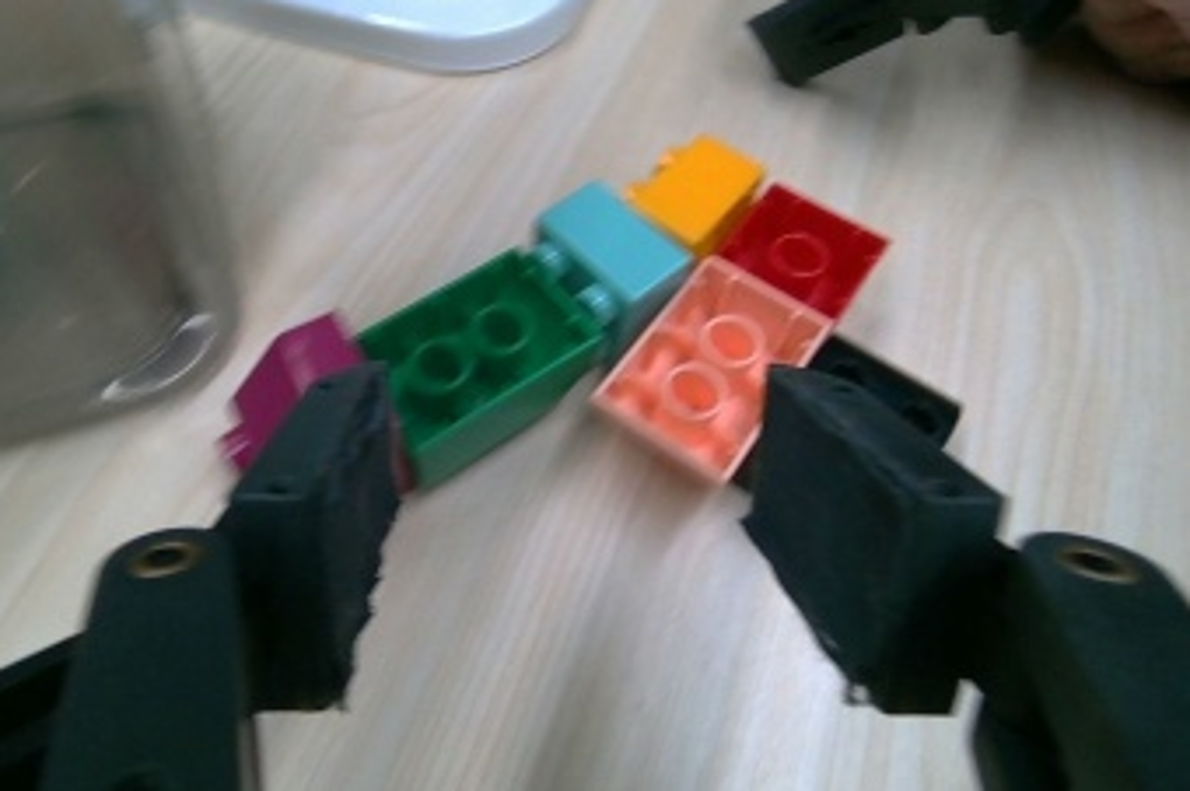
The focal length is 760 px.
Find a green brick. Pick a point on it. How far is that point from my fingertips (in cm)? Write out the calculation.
Where the fingertips would meet: at (574, 435), depth ≈ 11.4 cm
Green brick: at (481, 351), depth ≈ 16.5 cm
Ahead = object depth − fingertip depth = 16.5 − 11.4 = 5.1 cm
Right of the fingertips ≈ -1.6 cm
Down from the fingertips ≈ -1.5 cm
Distance = √(ahead² + right² + down²) = √(5.1² + (-1.6)² + (-1.5)²) = 5.6 cm
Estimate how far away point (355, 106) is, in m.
0.238
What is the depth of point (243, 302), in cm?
20.0
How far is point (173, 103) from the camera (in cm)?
23.8
